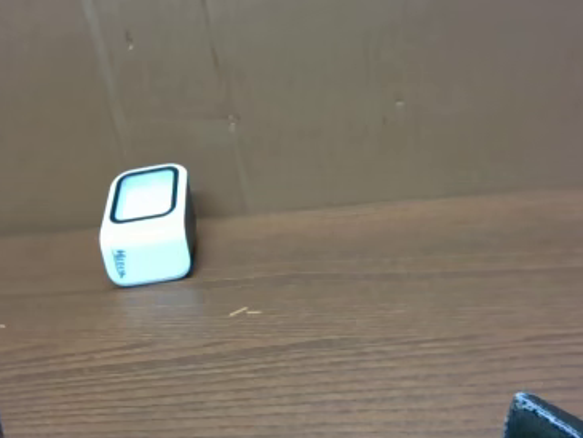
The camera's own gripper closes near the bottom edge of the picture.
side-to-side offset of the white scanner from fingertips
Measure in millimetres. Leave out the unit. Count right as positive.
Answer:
-105
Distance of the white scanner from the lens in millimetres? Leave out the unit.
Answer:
523
